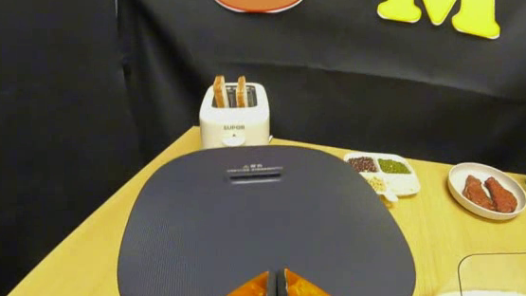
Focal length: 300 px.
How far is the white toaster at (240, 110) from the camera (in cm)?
51.7
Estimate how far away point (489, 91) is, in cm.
67.7
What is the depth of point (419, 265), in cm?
39.2
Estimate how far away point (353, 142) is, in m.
0.823
